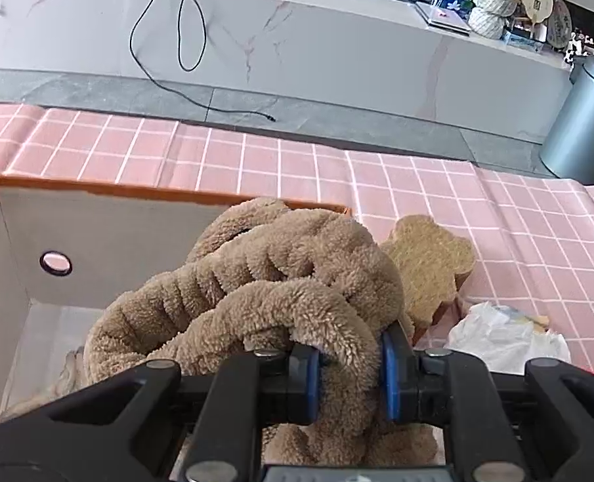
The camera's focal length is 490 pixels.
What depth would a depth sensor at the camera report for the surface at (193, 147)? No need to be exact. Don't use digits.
Fifty centimetres
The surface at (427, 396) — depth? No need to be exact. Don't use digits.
Eleven centimetres
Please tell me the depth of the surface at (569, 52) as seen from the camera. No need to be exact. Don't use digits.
One hundred forty-three centimetres
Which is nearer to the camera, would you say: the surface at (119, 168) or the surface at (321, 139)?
The surface at (119, 168)
